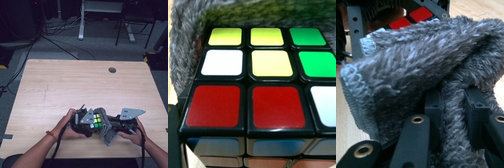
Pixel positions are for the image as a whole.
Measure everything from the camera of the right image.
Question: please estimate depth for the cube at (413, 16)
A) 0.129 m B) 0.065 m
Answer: A

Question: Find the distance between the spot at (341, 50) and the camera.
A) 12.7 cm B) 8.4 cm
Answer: A

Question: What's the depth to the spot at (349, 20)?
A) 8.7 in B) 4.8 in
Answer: B

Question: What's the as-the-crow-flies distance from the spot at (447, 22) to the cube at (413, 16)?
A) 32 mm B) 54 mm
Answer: B

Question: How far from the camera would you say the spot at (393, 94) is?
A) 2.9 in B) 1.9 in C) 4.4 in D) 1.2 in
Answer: A

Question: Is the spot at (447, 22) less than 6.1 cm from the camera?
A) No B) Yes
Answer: A

